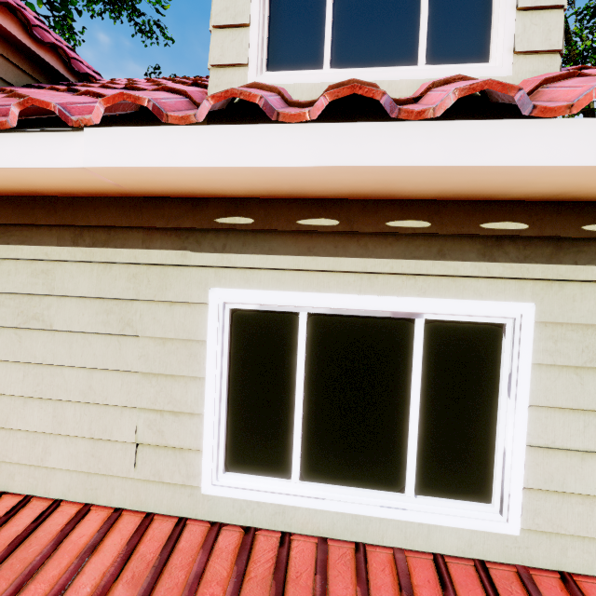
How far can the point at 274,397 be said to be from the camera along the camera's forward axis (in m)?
2.02

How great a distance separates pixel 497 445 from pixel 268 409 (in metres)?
1.45

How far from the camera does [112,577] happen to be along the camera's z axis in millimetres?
1679

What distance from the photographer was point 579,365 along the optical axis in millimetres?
1733

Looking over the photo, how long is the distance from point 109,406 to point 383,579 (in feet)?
6.73

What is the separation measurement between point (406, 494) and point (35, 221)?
10.3 feet

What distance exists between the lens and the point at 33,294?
7.10 ft

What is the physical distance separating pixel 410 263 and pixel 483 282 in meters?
0.45

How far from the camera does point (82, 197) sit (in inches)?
82.6

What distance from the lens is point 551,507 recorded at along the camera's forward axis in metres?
1.78

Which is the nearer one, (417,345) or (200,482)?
(417,345)

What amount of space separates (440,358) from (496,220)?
0.90 metres

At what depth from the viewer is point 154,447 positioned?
6.81 ft

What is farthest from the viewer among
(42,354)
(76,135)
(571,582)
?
(42,354)

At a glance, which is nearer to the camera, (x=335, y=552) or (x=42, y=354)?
(x=335, y=552)

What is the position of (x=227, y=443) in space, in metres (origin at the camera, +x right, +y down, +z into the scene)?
(-0.49, 1.01, 2.06)

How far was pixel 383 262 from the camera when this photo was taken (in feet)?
6.09

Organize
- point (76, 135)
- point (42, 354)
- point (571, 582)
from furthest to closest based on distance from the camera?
point (42, 354), point (571, 582), point (76, 135)

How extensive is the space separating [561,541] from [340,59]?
325 cm

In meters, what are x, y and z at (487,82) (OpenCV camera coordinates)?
(0.79, -0.90, 1.24)

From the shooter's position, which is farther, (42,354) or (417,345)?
(42,354)

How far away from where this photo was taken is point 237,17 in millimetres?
1919

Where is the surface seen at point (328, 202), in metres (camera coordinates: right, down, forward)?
(0.19, -0.61, 1.90)
